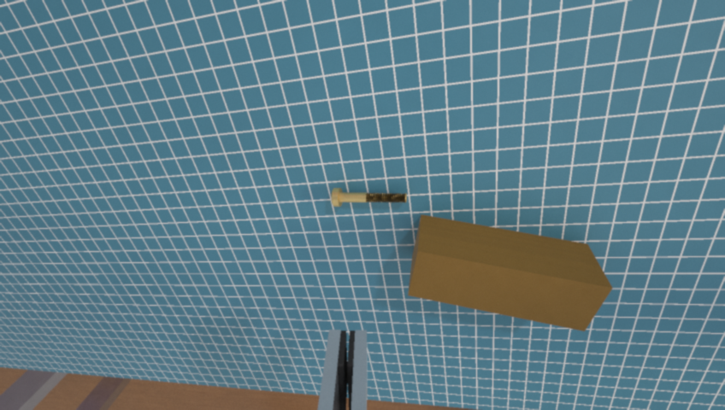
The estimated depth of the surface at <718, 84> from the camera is 15 cm.
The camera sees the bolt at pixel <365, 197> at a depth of 21 cm.
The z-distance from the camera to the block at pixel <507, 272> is 18 cm.
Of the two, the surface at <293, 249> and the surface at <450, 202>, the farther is the surface at <293, 249>.
